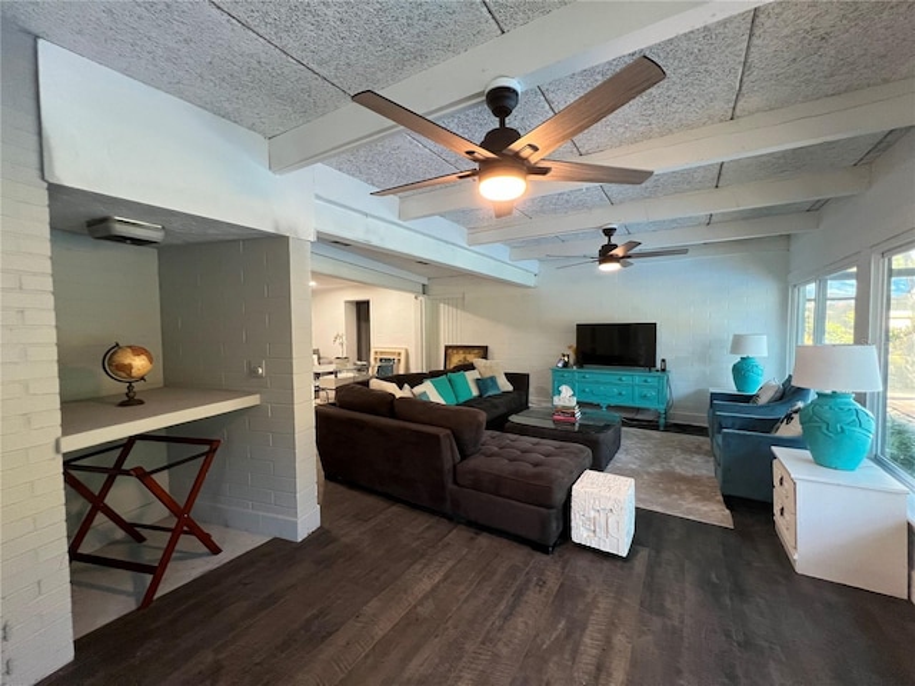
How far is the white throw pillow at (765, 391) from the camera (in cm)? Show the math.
Opposite edges: (751, 400), (783, 389)
Real size ≈ 35.7 cm
Size in the image = √((783 − 751)² + (400 − 389)²) = 34 px
Focal length ≈ 380 px
Depth = focal length × real size / size in the image = 380 × 35.7 / 34 = 399.0 cm
